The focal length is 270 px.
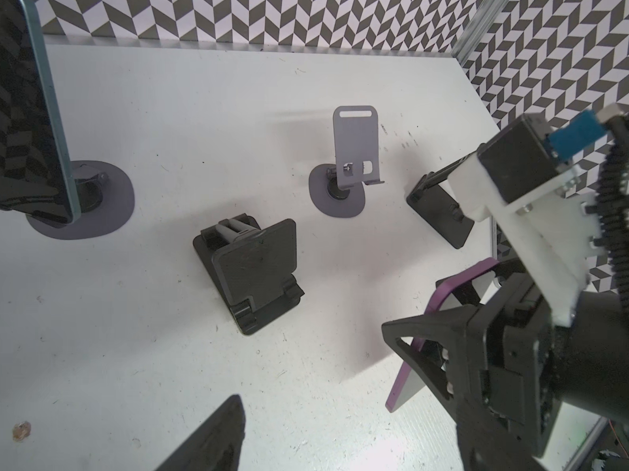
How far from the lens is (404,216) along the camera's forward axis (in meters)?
0.40

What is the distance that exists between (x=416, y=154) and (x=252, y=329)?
38.0cm

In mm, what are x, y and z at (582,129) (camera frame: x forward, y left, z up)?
(105, -116, 44)

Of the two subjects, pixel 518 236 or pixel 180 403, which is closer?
pixel 518 236

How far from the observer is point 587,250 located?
0.11 m

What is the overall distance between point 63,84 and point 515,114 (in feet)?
2.56

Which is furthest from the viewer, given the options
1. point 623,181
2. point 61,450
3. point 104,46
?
point 104,46

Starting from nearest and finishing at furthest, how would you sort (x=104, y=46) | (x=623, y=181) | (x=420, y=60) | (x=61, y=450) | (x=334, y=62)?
(x=623, y=181) → (x=61, y=450) → (x=104, y=46) → (x=334, y=62) → (x=420, y=60)

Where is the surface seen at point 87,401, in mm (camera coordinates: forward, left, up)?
(234, 185, -129)

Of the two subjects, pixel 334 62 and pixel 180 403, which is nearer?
pixel 180 403

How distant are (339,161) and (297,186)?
0.08m

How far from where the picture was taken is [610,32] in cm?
42.8

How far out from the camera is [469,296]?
171 millimetres

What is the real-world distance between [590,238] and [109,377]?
1.152ft

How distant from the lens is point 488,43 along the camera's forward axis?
2.002ft

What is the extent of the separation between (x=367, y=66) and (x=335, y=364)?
49.6 cm

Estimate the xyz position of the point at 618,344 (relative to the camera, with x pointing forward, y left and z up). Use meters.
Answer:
(0.095, -0.130, -0.043)

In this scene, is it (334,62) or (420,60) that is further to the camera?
(420,60)

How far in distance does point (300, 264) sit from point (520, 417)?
0.25m

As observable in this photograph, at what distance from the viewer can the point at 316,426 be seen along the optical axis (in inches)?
10.20

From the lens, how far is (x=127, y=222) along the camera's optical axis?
11.80 inches

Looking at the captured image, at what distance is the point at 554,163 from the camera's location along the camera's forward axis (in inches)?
4.26

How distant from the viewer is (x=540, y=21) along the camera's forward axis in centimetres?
51.6
